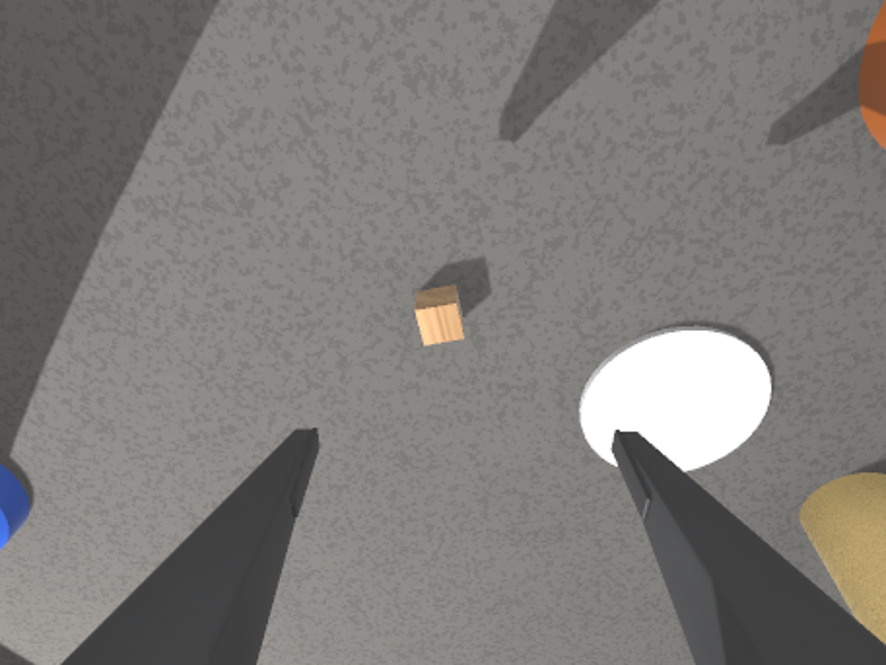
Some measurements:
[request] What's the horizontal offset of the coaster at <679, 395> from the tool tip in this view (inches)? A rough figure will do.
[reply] right by 5
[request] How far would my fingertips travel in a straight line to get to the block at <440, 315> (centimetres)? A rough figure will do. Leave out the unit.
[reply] 8
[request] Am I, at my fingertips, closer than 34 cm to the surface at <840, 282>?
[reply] Yes
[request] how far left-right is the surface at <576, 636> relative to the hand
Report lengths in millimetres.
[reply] right by 96
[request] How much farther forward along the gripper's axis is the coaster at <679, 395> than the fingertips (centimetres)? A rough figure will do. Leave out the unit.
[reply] 9
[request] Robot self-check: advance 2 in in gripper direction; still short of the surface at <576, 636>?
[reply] Yes
